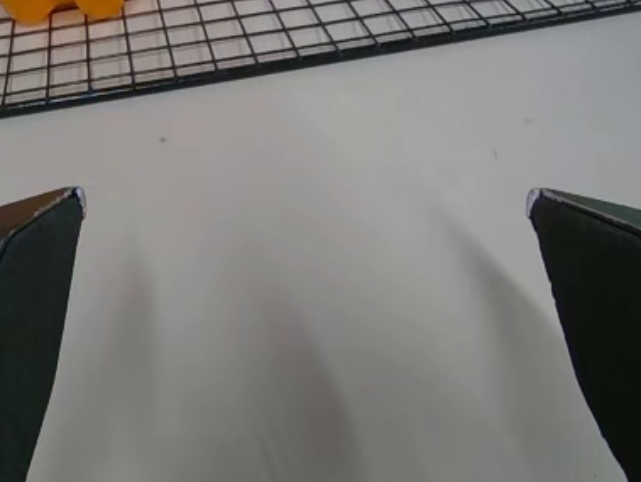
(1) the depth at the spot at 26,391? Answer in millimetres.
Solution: 76 mm.
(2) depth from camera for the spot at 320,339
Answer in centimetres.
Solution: 14.6 cm.
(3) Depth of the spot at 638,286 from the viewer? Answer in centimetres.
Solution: 8.1 cm.
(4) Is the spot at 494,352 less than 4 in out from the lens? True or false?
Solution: False.
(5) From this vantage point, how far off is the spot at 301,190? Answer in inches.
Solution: 6.9 in.
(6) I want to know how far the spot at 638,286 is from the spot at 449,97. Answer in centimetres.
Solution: 13.0 cm.
